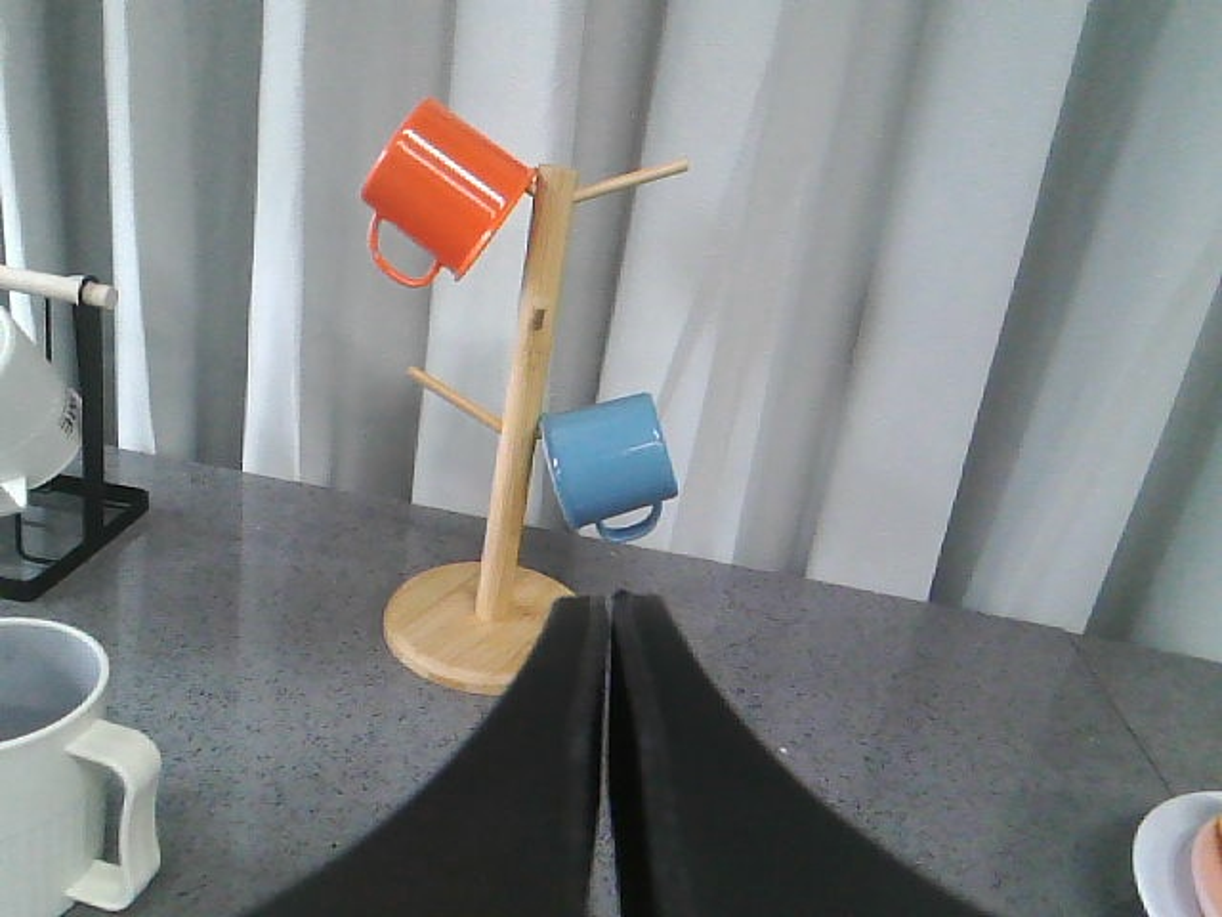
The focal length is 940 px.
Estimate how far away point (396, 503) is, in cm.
73.6
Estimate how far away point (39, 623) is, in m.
0.388
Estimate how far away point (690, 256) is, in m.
0.642
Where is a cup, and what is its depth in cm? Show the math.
Pixel: (443, 182)
Opposite edges: (376, 162), (488, 242)
Apparent span = sqrt((488 - 376)**2 + (242 - 162)**2) = 138 px
Real span ~ 6.7 cm
Distance from the camera = focal length * real span / apparent span = 940 * 6.7 / 138 = 45.6 cm
